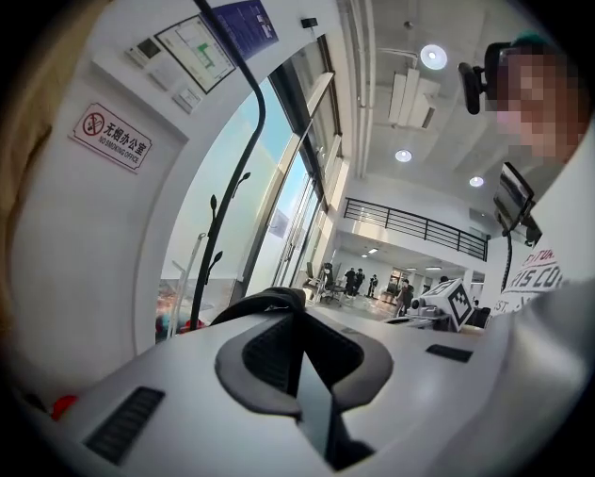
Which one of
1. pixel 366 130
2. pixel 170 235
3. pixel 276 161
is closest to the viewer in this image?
pixel 170 235

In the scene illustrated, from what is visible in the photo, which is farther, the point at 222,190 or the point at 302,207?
the point at 302,207

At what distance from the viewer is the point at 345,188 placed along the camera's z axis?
4311 millimetres

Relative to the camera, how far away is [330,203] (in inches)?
161.52

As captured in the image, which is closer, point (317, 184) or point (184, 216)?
point (184, 216)

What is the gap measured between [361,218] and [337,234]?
1.060 meters

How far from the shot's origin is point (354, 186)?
204.72 inches

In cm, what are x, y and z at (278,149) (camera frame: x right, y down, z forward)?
(-21.6, -100.1, 144.1)

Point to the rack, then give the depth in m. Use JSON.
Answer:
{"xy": [233, 178], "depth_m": 0.400}

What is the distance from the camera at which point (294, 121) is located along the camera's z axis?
141.2 centimetres

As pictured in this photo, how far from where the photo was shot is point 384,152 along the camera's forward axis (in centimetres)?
438.3

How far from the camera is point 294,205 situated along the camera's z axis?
2.133 metres

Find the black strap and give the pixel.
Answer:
(265, 303)

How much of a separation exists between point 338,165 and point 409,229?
3356 mm

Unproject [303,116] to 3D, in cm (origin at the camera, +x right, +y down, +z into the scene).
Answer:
(7.3, -145.7, 139.4)

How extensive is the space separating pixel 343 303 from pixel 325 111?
5523 mm

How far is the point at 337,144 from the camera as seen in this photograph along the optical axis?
347.9cm

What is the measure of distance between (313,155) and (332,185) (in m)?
2.193

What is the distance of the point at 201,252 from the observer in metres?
0.953
